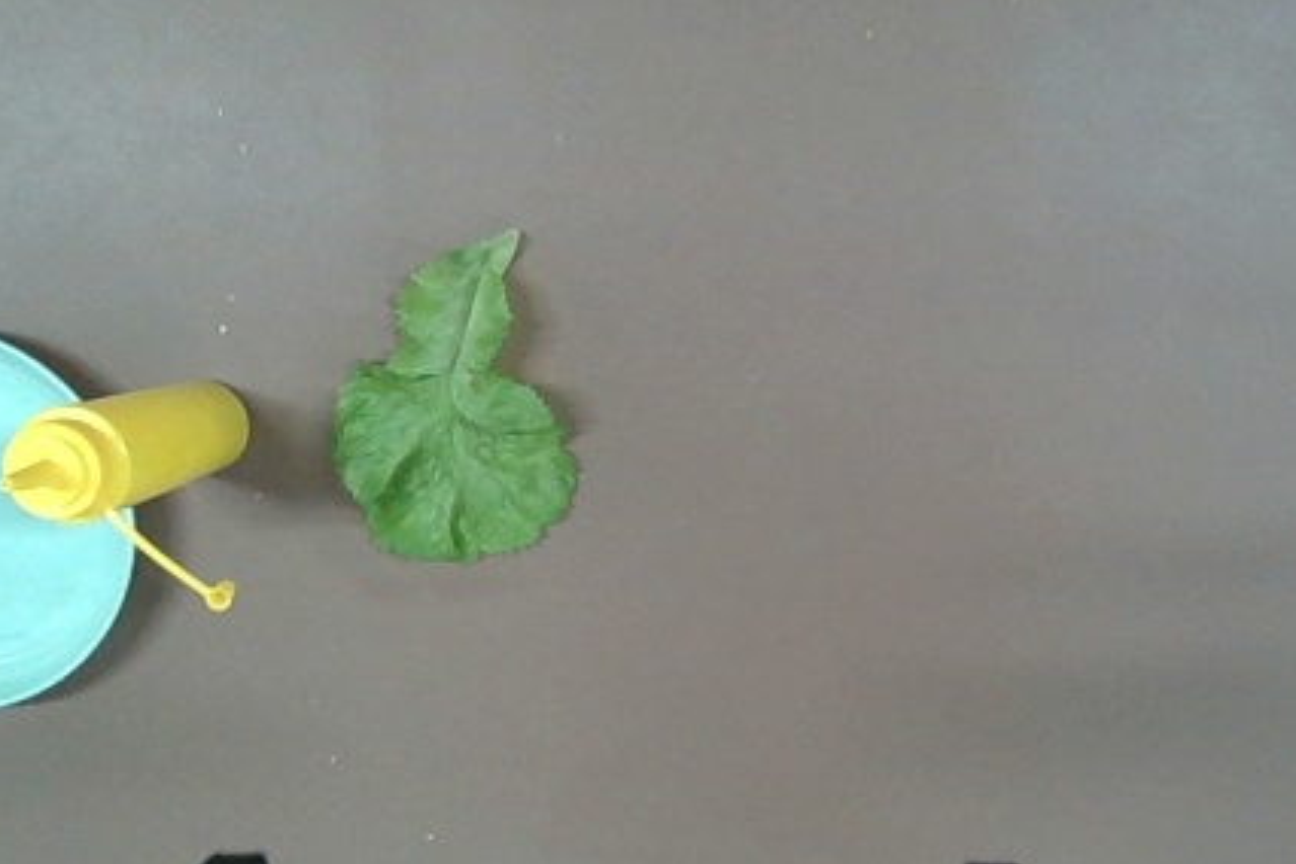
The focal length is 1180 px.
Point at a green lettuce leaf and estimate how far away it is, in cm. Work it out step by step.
Location: (454, 424)
Opposite edges: (410, 281), (481, 558)
Apparent size = sqrt((481 - 410)^2 + (558 - 281)^2) = 286 px
True size: about 14.5 cm
Distance from the camera = focal length * true size / apparent size = 1180 * 14.5 / 286 = 59.8 cm
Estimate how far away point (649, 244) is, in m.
0.593
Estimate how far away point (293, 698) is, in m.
0.626
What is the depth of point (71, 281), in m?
0.589
